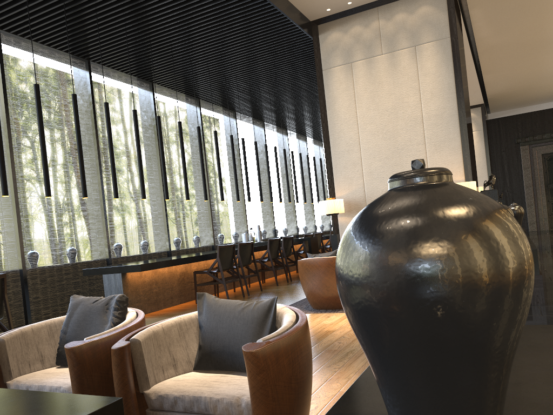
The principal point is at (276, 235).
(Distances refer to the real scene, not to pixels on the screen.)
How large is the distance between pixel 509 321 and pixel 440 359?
11 centimetres

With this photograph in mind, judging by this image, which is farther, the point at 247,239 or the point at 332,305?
the point at 247,239

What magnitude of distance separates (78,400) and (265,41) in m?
7.18

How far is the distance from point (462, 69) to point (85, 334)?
6.34 metres

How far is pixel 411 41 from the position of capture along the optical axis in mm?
6928

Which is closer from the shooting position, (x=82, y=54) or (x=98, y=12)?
(x=98, y=12)

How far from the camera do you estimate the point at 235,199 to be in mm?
11705

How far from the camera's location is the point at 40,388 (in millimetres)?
2173

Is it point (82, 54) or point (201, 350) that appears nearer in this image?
point (201, 350)

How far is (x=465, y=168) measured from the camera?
22.0 feet

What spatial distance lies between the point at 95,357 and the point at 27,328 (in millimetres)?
690

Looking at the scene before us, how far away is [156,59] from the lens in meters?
7.86

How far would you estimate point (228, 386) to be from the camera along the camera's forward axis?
1.84 meters

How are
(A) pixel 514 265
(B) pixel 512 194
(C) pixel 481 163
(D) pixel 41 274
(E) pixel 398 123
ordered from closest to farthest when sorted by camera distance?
(A) pixel 514 265 < (D) pixel 41 274 < (E) pixel 398 123 < (C) pixel 481 163 < (B) pixel 512 194

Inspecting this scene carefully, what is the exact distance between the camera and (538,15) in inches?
347

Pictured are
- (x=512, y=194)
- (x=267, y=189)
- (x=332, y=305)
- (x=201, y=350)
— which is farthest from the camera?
(x=512, y=194)

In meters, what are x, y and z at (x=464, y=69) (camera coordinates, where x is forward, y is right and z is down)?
(7.35, 2.89, -2.56)

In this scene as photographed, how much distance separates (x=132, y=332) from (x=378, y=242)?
5.65 ft

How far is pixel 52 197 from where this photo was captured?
6.81 m

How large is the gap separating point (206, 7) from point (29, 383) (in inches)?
217

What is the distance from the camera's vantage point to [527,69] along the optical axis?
40.1 ft

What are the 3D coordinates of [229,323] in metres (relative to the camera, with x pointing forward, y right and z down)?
(2.04, -0.20, 0.37)

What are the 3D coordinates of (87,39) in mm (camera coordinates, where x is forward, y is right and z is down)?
(6851, -2705, -2809)
